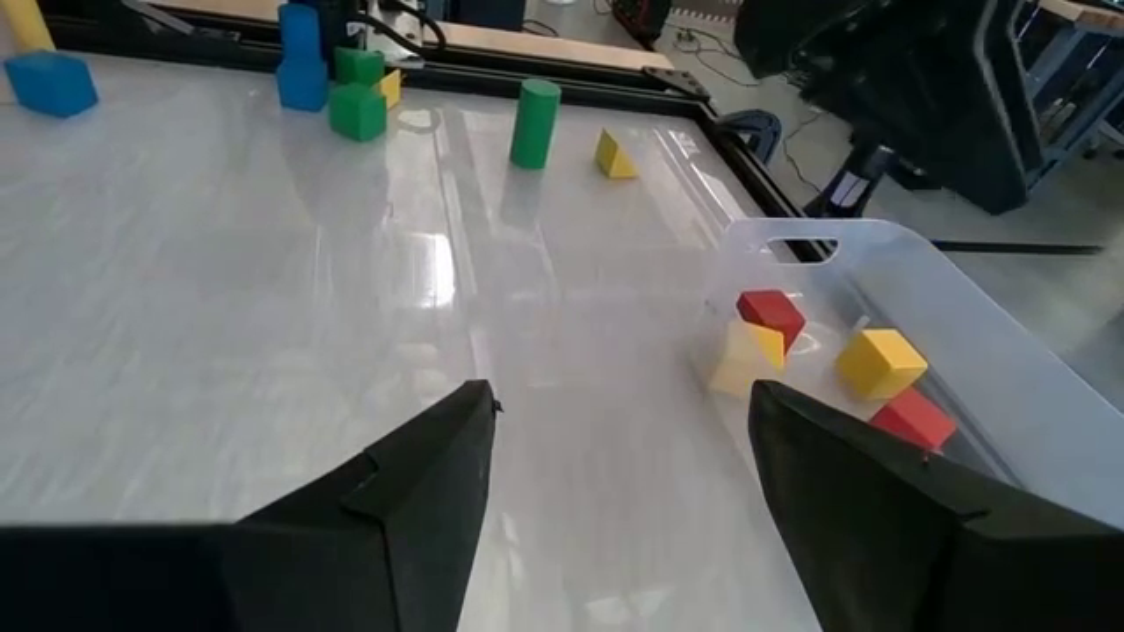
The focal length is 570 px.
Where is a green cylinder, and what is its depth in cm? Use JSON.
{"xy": [540, 93], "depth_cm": 43.2}
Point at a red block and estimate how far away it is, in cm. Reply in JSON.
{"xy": [766, 308], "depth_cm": 33.6}
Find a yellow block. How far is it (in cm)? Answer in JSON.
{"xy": [880, 362], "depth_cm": 33.1}
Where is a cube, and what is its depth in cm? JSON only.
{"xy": [48, 76], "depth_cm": 36.9}
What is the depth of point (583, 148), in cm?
51.5
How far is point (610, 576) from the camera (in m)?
0.241
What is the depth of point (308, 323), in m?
0.304
